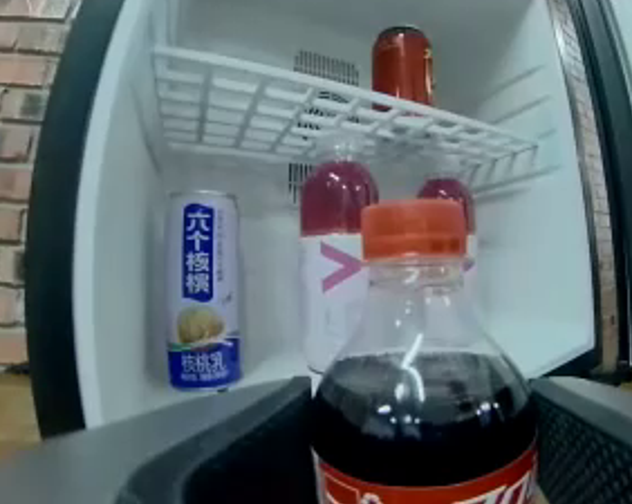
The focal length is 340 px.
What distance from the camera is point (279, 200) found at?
1.206ft

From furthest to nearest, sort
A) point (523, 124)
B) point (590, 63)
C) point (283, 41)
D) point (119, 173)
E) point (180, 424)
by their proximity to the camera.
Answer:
1. point (283, 41)
2. point (523, 124)
3. point (590, 63)
4. point (119, 173)
5. point (180, 424)

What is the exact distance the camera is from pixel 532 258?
31.2 centimetres

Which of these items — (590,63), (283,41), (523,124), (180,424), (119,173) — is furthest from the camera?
(283,41)

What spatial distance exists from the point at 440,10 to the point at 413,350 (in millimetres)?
424

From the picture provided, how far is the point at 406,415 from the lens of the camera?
3.41 inches

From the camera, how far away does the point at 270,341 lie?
36.1 cm

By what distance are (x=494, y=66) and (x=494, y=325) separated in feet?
1.079

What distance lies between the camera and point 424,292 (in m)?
0.097

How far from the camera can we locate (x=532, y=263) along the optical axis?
0.312 meters

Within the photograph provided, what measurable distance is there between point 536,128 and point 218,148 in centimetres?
33.6

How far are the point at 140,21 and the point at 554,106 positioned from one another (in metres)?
0.363

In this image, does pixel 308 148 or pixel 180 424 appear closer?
pixel 180 424

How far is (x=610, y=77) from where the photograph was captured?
21.5 cm

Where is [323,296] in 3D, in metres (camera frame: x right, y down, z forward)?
(0.005, 0.032, 0.245)

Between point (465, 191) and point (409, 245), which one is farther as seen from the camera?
point (465, 191)

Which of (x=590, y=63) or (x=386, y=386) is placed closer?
(x=386, y=386)

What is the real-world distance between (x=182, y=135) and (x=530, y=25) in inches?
15.63

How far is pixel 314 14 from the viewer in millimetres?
367

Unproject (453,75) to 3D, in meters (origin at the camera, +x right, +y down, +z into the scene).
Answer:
(0.185, -0.251, 0.407)

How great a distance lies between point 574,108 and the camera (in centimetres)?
25.6

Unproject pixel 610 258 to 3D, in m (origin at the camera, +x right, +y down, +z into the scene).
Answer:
(0.268, 0.013, 0.237)

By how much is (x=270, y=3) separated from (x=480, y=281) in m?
0.428
